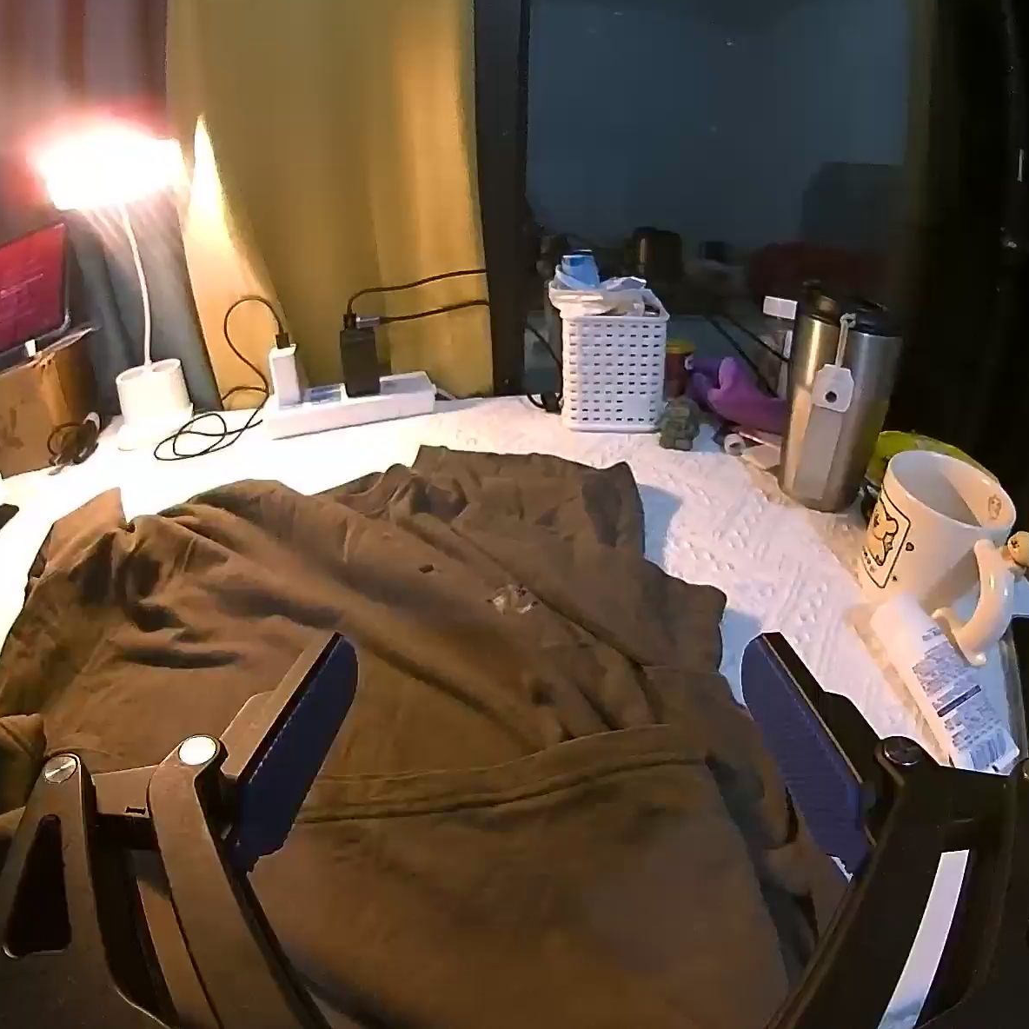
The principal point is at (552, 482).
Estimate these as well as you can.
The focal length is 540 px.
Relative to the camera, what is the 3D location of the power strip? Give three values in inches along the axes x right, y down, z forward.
-6.0, -3.9, 21.7

